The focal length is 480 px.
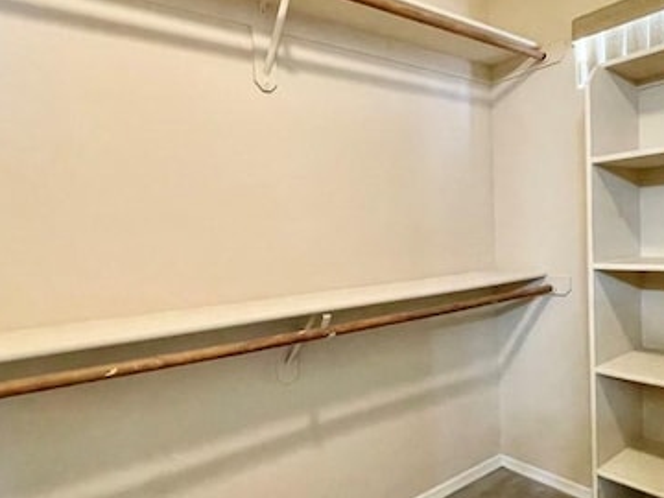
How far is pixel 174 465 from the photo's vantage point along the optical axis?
5.08 ft

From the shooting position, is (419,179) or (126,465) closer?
(126,465)

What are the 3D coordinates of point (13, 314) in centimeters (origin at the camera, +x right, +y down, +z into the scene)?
(-84, 18, 133)

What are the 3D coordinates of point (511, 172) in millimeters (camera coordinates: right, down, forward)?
(928, -388, 2383)

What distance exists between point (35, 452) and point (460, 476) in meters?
1.84

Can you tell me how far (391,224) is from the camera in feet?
6.84

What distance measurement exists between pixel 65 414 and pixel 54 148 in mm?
741

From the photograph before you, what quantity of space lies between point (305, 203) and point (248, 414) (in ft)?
2.60

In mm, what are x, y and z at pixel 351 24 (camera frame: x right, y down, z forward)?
(86, -871, 1884)

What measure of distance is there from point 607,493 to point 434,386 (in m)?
0.80

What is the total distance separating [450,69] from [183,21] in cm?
127

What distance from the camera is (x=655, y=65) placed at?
67.0 inches

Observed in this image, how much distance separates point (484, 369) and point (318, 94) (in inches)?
62.5

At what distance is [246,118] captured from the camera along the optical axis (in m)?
1.70

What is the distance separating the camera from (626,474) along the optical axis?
1.68 meters

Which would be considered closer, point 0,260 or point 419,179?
point 0,260

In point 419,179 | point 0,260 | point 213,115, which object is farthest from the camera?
point 419,179

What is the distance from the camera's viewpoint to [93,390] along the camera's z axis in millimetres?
1422

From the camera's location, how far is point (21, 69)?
1348mm

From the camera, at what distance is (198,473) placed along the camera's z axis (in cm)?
159

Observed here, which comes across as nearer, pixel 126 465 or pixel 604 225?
pixel 126 465

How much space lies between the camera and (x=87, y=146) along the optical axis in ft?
4.69

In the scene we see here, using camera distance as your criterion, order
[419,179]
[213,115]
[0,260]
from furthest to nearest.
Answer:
[419,179] → [213,115] → [0,260]
